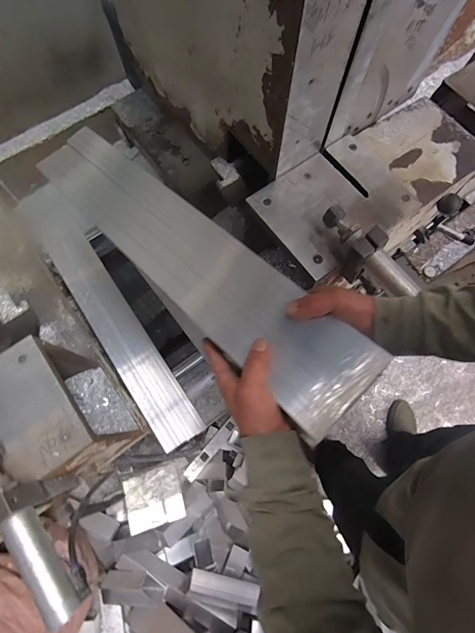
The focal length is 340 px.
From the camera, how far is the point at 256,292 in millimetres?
441

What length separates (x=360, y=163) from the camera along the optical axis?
0.57 m

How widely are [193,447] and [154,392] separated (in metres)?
0.46

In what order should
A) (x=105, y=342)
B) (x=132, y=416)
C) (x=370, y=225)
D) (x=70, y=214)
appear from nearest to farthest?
(x=370, y=225) → (x=132, y=416) → (x=105, y=342) → (x=70, y=214)

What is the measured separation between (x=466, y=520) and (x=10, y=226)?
3.339ft

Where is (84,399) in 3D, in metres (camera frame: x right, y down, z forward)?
(-0.305, 0.167, 0.672)

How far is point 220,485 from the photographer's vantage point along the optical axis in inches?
44.41

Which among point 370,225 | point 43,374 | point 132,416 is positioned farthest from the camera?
point 132,416

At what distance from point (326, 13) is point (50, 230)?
2.612 ft

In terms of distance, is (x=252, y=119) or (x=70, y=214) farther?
(x=70, y=214)

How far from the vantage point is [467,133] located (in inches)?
24.77

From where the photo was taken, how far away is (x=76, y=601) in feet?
1.22

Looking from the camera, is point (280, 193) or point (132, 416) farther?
point (132, 416)

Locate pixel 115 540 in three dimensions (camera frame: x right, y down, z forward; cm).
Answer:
(-34.8, 64.2, 96.2)

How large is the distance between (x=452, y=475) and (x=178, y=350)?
0.64 metres

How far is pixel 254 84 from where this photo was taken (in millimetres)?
452

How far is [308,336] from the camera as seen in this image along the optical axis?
40.1 centimetres

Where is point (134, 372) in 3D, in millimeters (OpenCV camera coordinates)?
(-241, 132, 790)

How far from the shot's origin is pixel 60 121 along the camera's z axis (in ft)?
4.54

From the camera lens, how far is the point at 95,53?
127.2cm

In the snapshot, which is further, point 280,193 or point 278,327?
point 280,193

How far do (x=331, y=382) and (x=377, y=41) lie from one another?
43.9cm

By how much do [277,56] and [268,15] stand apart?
0.125 ft
